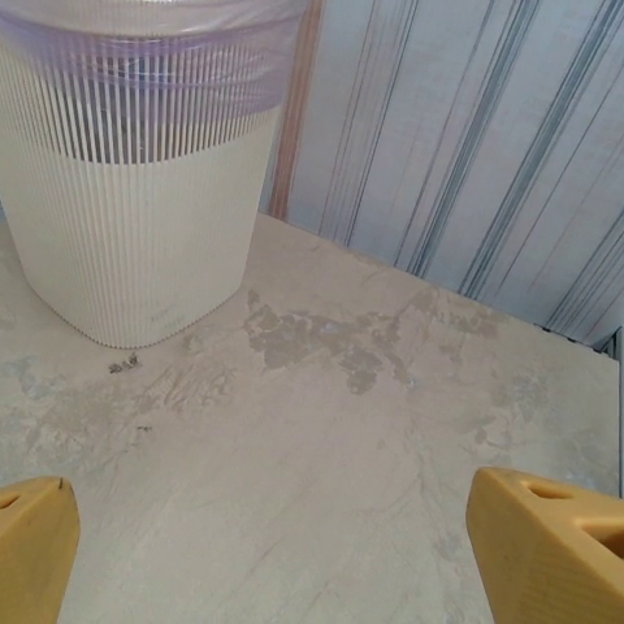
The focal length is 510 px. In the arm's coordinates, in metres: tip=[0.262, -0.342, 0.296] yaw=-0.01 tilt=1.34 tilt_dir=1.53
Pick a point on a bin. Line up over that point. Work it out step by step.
Bin: pixel (126, 113)
Spot straight below the gripper: below the picture
Offset right in the picture ≈ -0.084 m
Offset up in the picture ≈ 0.267 m
Picture right, in the arm's axes = (cos(yaw), sin(yaw)) = (cos(-0.01), sin(-0.01)) = (1.000, -0.010)
Picture up, in the arm's axes = (-sin(yaw), cos(yaw)) = (0.010, 1.000)
Move = offset right × picture right + offset up × picture up = -0.084 × (1.000, -0.010) + 0.267 × (0.010, 1.000) = (-0.081, 0.268) m
Target = tip + move = (0.262, -0.342) + (-0.081, 0.268) = (0.181, -0.074) m
Distance to move = √((-0.081)² + 0.268²) = 0.280 m
Already lined up (within 0.02 m)? 0.280 ≥ 0.02, so no
